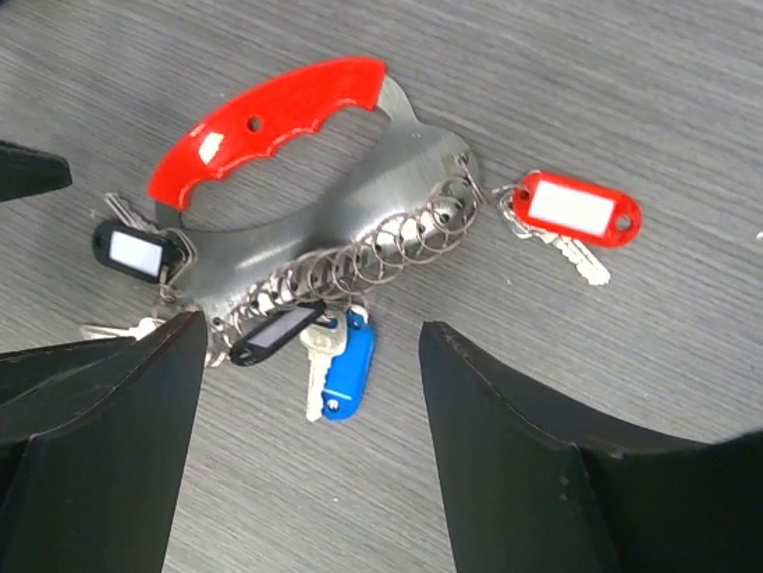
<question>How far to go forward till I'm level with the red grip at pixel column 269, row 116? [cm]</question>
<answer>11.2 centimetres.</answer>
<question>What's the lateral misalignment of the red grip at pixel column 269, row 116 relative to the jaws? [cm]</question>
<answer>1.9 centimetres to the left.</answer>
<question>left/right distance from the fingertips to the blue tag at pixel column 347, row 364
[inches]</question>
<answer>0.6 inches to the right.</answer>
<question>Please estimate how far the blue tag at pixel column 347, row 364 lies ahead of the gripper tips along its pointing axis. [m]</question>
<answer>0.036 metres.</answer>
